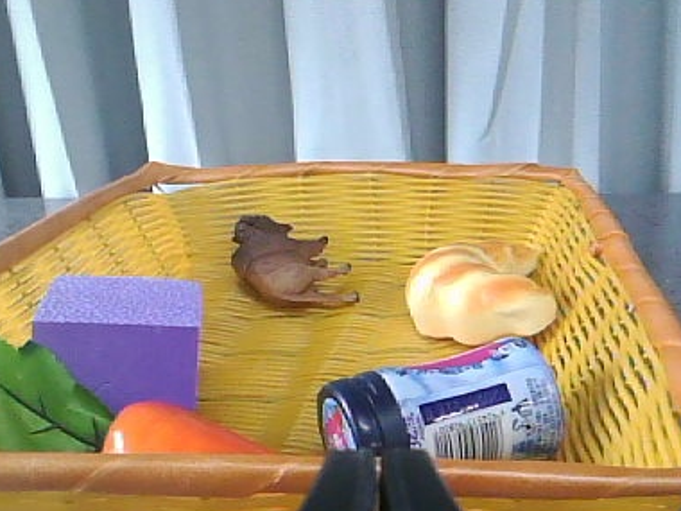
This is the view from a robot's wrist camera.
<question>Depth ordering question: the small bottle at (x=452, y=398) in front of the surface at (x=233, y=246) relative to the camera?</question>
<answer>Yes.</answer>
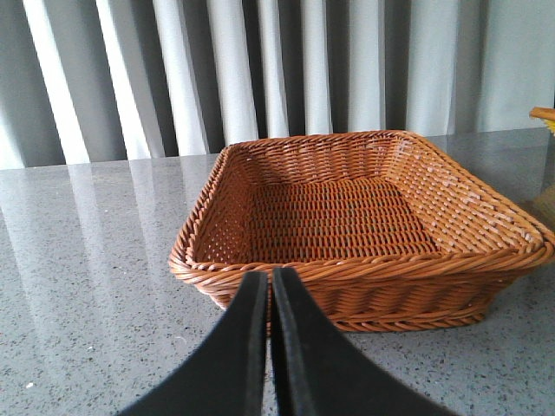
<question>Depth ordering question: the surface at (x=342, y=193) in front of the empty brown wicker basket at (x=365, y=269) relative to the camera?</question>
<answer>No.</answer>
